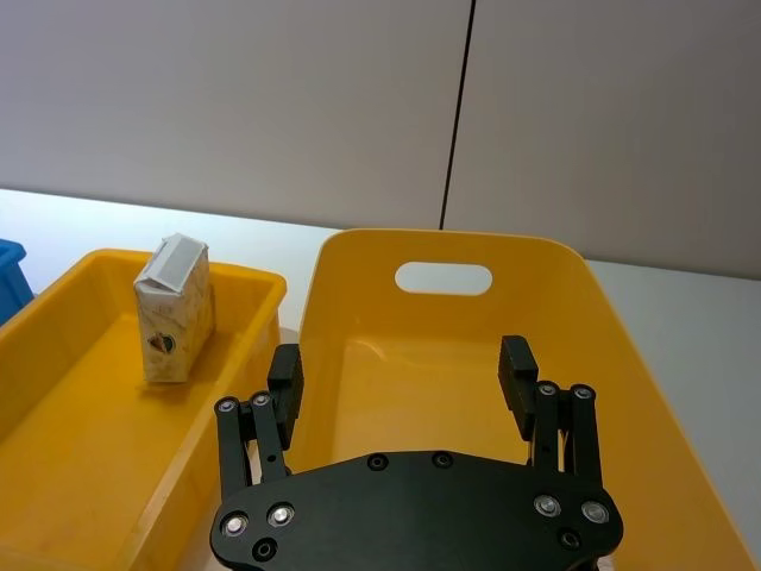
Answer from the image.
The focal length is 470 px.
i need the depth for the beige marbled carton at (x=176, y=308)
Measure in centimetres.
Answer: Looks like 31.3 centimetres.
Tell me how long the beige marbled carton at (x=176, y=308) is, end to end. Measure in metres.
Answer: I'd put the beige marbled carton at (x=176, y=308) at 0.112 metres.
